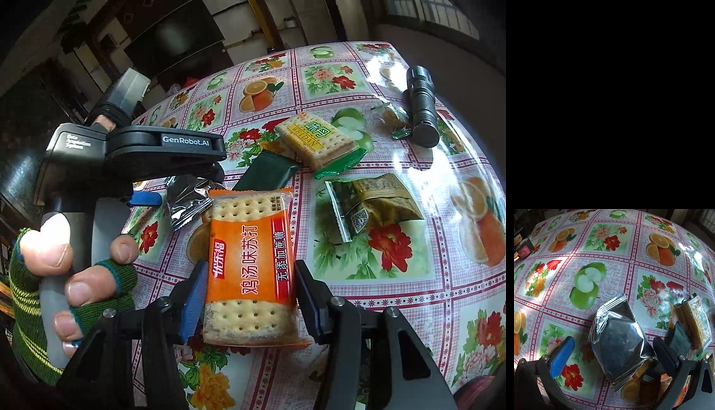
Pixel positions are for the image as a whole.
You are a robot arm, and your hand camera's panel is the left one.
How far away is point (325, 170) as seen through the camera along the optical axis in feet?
0.501

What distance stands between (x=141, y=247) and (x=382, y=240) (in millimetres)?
242

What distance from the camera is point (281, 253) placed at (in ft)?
0.367

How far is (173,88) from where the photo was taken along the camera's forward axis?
193.9cm

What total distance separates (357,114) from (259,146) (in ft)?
0.433

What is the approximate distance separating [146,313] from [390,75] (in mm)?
398

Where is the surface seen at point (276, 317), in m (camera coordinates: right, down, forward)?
(0.014, 0.055, 0.093)

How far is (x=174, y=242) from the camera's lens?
0.191 metres

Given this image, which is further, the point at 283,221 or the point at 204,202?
the point at 204,202

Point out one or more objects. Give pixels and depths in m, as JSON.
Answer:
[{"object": "desk", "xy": [394, 277], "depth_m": 0.096}]

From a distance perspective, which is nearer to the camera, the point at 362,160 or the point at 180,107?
the point at 362,160

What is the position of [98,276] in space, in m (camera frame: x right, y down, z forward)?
(-0.085, 0.035, 0.081)

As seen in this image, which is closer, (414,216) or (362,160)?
(414,216)

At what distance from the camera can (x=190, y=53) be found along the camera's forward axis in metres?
1.600

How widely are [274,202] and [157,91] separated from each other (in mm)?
2969

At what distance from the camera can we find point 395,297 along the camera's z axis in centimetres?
8.9

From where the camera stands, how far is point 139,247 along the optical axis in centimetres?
20.8

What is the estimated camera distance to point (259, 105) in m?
0.270
